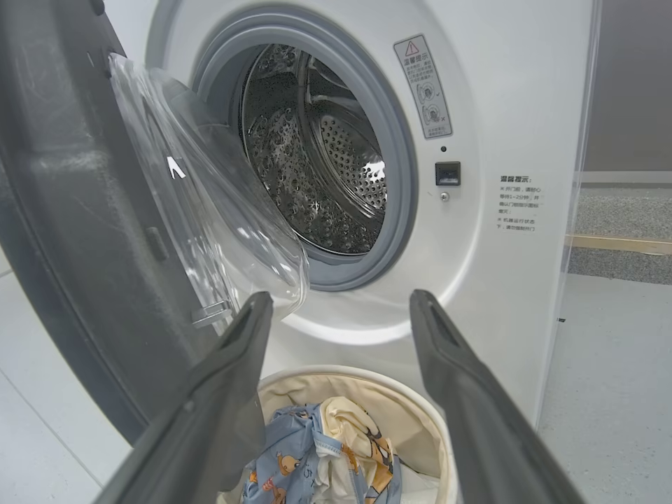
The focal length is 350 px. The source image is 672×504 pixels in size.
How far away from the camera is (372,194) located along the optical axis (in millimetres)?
723

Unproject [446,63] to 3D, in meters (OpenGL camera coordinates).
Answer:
(0.087, 0.148, -0.266)

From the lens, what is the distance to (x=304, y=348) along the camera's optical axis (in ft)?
1.854

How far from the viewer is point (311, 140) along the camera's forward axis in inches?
28.62

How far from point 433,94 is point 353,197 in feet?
1.519

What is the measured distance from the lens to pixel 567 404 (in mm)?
590

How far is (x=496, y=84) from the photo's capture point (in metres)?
0.245

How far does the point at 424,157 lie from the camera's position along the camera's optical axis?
32.0 cm

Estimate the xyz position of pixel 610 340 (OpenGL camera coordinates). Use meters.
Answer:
(0.568, -0.184, -0.694)

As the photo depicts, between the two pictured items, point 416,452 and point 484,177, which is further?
point 416,452

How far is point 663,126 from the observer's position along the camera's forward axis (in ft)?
2.899

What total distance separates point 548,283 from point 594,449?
1.378ft

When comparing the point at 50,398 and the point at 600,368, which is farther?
the point at 50,398

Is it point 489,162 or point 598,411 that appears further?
point 598,411

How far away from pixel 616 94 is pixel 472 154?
946mm

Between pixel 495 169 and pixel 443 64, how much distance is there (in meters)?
0.093

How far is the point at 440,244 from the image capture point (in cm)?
35.4
